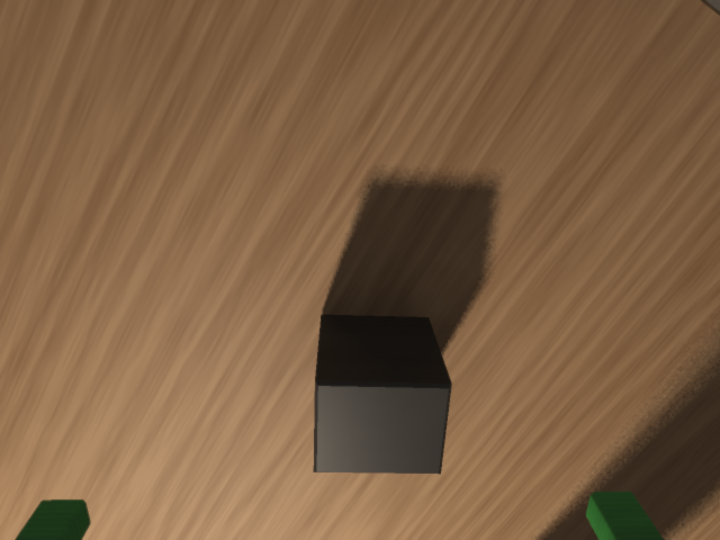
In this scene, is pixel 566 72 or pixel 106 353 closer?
pixel 566 72

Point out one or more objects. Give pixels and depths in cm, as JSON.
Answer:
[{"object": "block", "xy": [379, 396], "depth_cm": 19.2}]

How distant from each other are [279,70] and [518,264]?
13.3 centimetres

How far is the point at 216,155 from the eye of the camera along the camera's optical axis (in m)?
0.22

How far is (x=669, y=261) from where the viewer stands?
0.787 ft

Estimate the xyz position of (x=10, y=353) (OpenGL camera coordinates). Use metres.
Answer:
(-0.165, -0.040, -0.246)

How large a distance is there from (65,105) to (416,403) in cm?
18.1

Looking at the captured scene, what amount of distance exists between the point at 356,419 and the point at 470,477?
119 millimetres

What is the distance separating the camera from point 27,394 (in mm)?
254

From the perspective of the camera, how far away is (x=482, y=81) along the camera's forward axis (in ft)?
0.69

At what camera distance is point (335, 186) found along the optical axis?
0.22 metres

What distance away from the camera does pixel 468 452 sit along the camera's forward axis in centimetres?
27.5

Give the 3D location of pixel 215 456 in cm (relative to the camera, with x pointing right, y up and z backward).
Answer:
(-7.5, -9.7, -27.1)

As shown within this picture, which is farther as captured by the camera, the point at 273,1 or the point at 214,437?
the point at 214,437

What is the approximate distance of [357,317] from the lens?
0.24 metres

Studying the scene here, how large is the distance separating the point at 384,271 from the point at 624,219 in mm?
110

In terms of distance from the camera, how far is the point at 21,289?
9.26 inches
